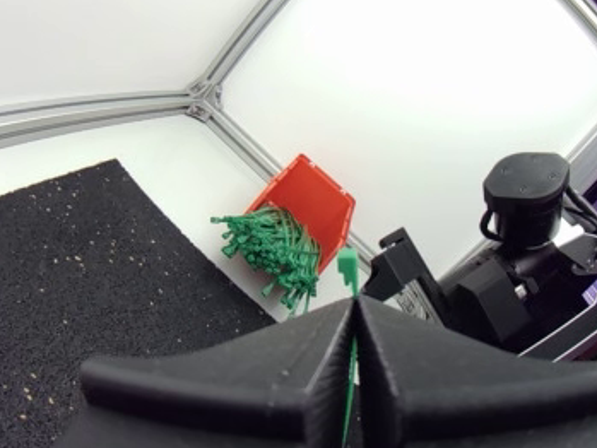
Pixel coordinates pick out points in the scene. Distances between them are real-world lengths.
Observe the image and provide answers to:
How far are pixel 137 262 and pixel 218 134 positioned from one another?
0.485m

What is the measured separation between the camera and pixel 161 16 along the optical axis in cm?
54.2

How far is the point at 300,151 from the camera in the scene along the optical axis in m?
0.849

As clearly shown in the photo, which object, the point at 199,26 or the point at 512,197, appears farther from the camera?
the point at 199,26

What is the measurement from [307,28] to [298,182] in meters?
0.337

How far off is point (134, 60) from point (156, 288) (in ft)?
1.299

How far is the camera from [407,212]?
32.47 inches

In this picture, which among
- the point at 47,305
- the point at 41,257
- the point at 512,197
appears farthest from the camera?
the point at 41,257

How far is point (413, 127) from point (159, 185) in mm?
511

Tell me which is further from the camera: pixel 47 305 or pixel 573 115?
pixel 573 115

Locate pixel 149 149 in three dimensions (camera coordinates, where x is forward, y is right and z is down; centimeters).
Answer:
(63.0, -26.1, -12.4)

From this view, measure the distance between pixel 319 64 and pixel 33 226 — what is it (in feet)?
2.092

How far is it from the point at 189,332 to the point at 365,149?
552mm

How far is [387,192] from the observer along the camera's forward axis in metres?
0.824

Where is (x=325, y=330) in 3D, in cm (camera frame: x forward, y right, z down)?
(7.3, 0.5, 2.1)

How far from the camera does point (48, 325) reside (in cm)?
29.7

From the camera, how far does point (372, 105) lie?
77.2 cm

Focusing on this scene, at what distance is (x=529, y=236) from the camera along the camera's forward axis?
24.0 cm

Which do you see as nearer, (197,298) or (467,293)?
(467,293)

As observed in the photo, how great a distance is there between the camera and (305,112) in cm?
81.7

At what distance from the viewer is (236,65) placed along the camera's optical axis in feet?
2.704

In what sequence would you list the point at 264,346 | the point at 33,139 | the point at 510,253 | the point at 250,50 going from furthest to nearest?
the point at 250,50
the point at 33,139
the point at 510,253
the point at 264,346

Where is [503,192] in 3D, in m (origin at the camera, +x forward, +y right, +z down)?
(0.240, 0.140, -0.021)
